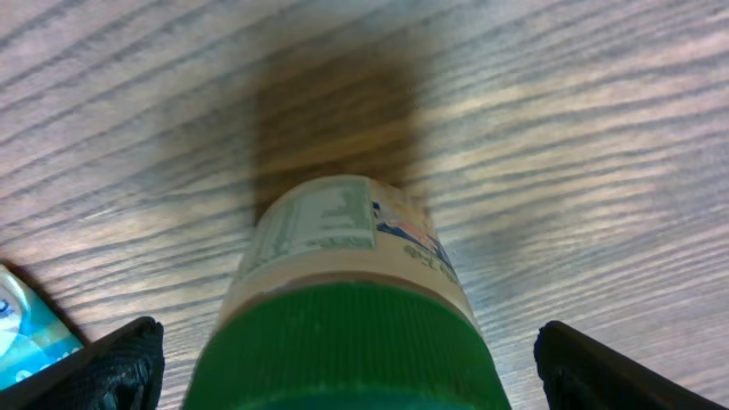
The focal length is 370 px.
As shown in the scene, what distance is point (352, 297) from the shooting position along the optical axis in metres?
0.068

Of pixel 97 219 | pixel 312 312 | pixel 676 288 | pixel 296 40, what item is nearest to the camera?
pixel 312 312

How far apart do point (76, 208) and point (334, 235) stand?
0.102 metres

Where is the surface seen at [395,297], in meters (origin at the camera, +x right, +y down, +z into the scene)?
(0.007, 0.018, 0.070)

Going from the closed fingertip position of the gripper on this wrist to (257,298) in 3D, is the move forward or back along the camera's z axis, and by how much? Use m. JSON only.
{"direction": "back", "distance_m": 0.022}

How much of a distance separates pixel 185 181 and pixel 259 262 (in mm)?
58

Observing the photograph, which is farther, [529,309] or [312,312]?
[529,309]

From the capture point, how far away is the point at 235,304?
0.077 meters

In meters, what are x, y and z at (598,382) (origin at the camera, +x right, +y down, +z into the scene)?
(0.047, 0.035, 0.072)

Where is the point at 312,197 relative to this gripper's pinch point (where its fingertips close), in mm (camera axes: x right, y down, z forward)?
(-14, -36, 10)

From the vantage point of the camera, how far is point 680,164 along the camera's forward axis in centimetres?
13.3

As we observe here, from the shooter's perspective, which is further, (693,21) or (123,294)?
(123,294)

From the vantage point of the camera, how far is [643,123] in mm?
125

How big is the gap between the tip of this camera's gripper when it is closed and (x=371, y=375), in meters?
0.041

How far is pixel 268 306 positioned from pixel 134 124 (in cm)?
8.4

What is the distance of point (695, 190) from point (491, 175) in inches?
3.14

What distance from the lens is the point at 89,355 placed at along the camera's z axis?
0.071m

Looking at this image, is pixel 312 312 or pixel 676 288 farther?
pixel 676 288

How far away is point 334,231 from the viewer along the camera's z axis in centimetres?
8.6

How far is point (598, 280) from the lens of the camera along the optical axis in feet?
0.500

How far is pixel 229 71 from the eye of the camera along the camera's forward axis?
111 millimetres

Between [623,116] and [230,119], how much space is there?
131mm

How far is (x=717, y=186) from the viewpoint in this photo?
13.7 centimetres

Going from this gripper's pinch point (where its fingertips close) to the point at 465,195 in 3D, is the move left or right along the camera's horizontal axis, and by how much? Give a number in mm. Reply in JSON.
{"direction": "right", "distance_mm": 38}

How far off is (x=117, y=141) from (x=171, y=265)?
4.9 centimetres

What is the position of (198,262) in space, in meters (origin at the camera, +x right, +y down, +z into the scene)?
(-0.061, 0.022, 0.139)

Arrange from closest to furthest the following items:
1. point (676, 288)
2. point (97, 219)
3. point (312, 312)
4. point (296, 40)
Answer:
point (312, 312)
point (296, 40)
point (97, 219)
point (676, 288)
